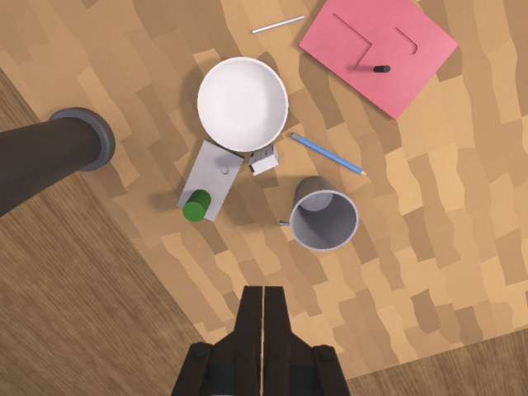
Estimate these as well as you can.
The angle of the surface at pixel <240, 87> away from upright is 90 degrees.
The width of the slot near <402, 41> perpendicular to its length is 1.4 centimetres.
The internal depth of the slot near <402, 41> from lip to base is 0.3 centimetres.
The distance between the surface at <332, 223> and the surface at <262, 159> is 14.0 centimetres.
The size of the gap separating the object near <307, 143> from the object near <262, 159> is 2.6 centimetres.
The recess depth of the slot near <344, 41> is 0.4 centimetres.
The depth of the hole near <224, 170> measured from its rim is 0.5 centimetres.
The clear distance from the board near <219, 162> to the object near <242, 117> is 1.5 centimetres.
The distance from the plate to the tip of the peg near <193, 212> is 4.7 centimetres.
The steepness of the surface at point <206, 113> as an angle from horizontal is 53 degrees.
